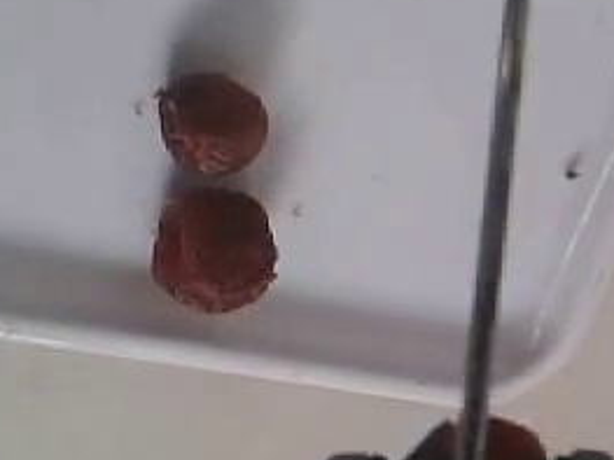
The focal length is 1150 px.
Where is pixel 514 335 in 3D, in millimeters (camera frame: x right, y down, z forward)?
(57, 29, 312)

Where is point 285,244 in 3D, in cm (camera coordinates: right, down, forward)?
(-0.5, 0.3, 28.4)

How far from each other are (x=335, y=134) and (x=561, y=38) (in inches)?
2.41

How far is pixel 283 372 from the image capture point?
0.957 ft

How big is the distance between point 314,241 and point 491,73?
0.06 m

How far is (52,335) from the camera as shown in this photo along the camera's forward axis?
272 mm

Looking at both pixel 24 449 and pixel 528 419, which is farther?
pixel 528 419

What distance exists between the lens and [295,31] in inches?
10.31

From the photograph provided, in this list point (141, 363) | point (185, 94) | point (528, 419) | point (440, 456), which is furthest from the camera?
point (528, 419)

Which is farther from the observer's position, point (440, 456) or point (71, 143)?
point (71, 143)

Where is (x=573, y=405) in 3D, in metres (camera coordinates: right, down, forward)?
(0.078, 0.051, 0.331)

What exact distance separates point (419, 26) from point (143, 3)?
63mm

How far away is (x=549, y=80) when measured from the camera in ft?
0.93

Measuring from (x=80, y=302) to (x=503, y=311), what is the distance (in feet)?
0.36

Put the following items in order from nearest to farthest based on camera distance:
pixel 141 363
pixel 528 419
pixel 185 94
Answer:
1. pixel 185 94
2. pixel 141 363
3. pixel 528 419

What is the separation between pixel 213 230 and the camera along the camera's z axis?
25.8 centimetres

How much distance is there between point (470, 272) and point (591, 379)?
58 millimetres

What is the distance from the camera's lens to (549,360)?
311 mm

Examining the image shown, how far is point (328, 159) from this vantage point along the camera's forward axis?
0.28 meters

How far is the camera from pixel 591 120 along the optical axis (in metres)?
0.29

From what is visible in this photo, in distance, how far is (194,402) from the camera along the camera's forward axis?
299mm

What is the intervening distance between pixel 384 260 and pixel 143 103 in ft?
0.24

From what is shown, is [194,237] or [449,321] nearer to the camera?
[194,237]
